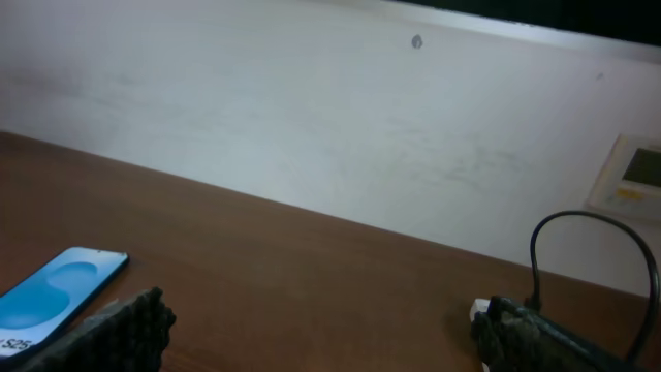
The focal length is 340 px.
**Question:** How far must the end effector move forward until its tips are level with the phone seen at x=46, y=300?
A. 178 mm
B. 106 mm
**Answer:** A

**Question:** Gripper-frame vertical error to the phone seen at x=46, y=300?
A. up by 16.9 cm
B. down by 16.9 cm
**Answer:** B

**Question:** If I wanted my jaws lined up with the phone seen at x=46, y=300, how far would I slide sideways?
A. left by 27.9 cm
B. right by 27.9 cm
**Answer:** A

